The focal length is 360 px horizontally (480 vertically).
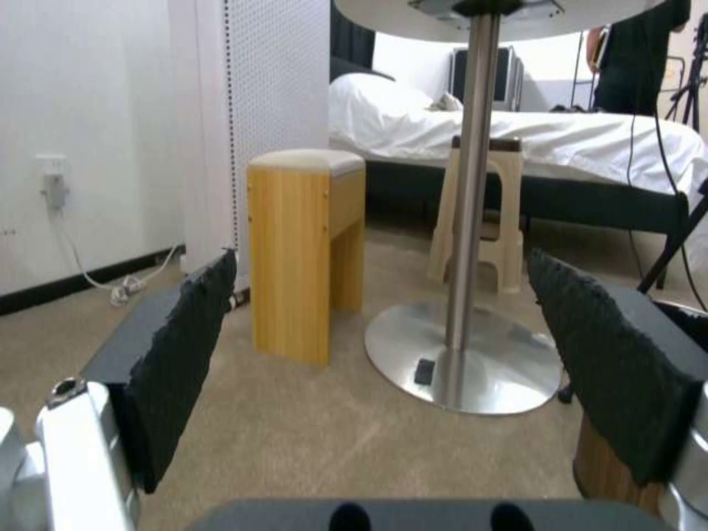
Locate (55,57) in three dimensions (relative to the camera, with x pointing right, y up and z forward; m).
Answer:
(-1.025, 0.521, 1.202)

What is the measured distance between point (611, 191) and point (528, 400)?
4.137 feet

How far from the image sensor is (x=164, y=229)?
63.78 inches

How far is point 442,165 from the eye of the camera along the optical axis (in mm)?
2057

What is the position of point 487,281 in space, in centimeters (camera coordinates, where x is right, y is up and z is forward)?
(58.6, -6.5, 160.2)

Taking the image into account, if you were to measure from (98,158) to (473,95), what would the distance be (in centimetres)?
135.6

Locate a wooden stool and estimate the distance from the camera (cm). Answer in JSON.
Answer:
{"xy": [307, 251], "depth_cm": 94.4}

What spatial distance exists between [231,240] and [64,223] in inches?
24.98

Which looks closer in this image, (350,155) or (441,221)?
(350,155)

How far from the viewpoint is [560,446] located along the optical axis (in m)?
0.78

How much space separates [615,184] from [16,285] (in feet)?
8.03

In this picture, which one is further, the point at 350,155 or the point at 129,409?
the point at 350,155

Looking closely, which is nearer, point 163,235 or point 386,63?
point 163,235

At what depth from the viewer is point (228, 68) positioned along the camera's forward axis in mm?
1107

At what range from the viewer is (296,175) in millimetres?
916

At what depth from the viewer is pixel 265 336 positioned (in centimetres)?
103.2

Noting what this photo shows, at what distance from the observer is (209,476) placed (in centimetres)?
67.1

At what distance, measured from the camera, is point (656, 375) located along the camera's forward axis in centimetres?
7.6
